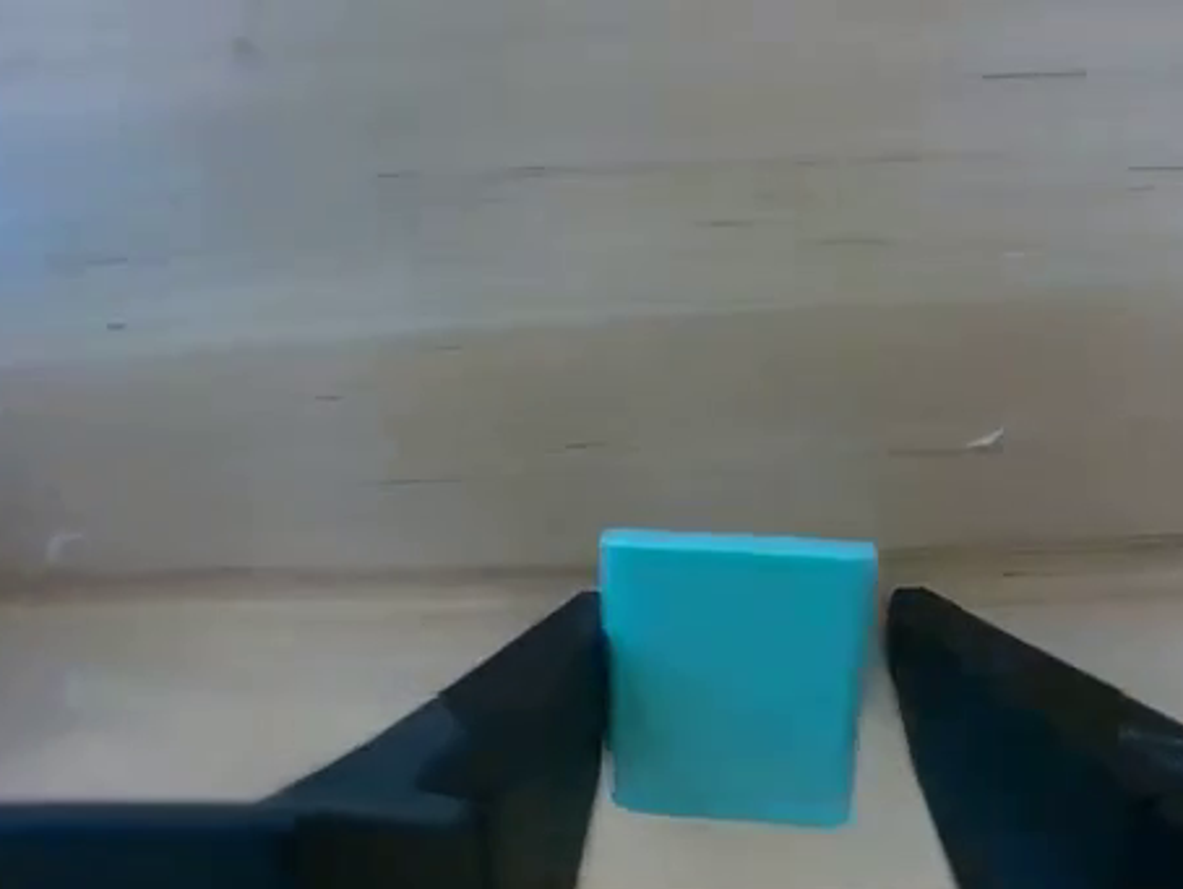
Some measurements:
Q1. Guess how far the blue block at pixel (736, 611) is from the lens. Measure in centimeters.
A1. Roughly 8.9 cm from the viewpoint.

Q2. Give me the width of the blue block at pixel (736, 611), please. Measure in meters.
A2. Probably around 0.027 m.

